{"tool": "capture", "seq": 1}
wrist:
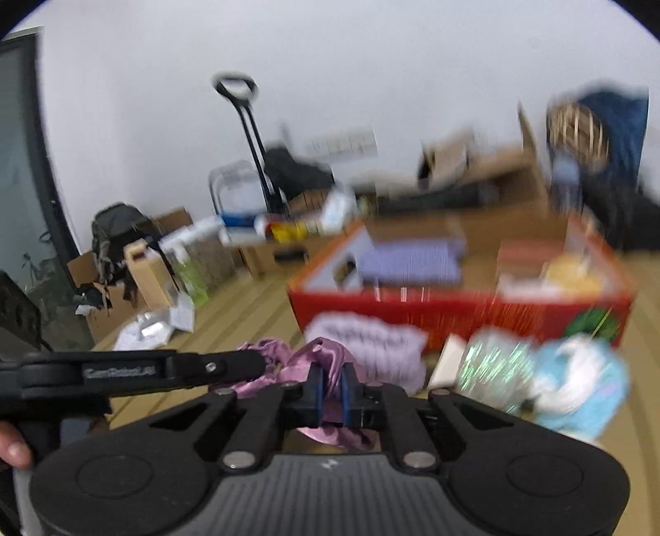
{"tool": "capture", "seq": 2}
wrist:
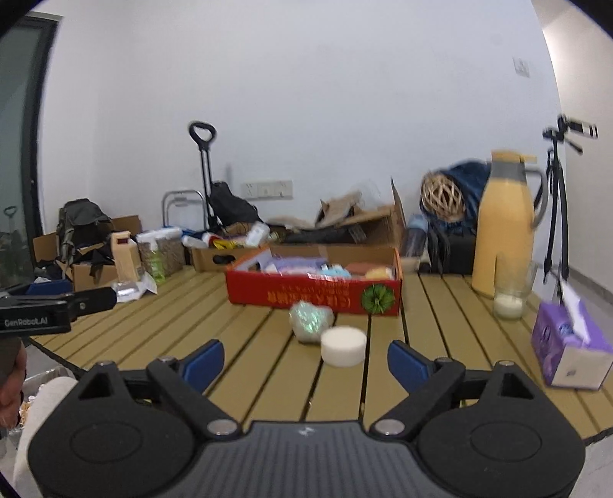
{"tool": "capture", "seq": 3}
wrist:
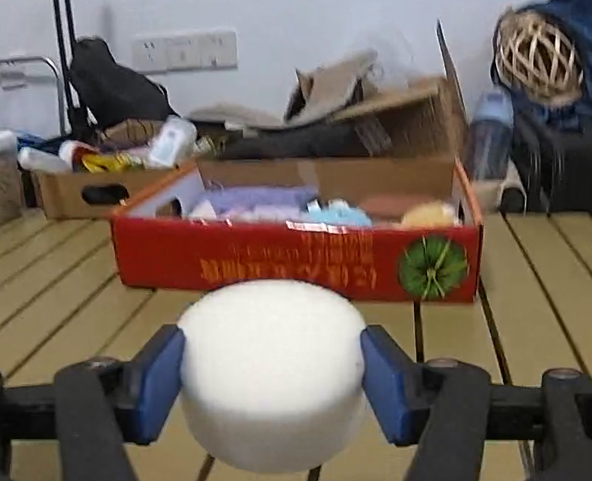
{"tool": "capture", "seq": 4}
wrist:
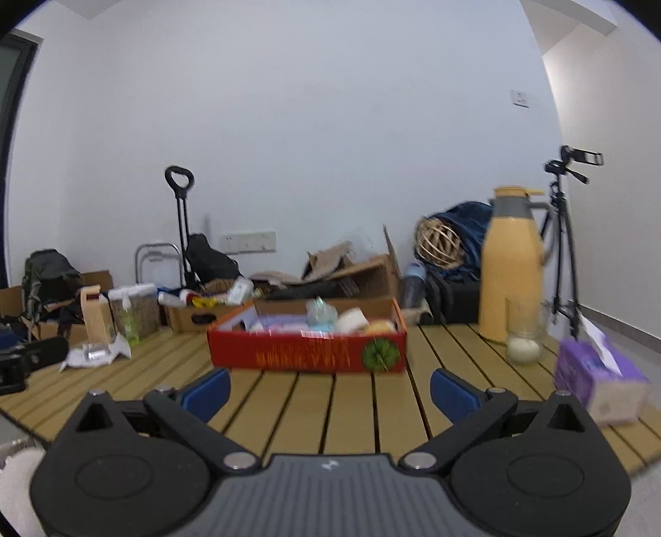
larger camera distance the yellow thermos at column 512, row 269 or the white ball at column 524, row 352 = The yellow thermos
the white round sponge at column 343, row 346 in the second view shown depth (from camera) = 346mm
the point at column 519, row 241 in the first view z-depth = 371mm
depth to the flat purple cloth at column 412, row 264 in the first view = 390mm
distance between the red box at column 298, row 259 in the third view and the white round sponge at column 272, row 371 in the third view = 338mm
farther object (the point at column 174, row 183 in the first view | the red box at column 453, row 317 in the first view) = The point at column 174, row 183 in the first view
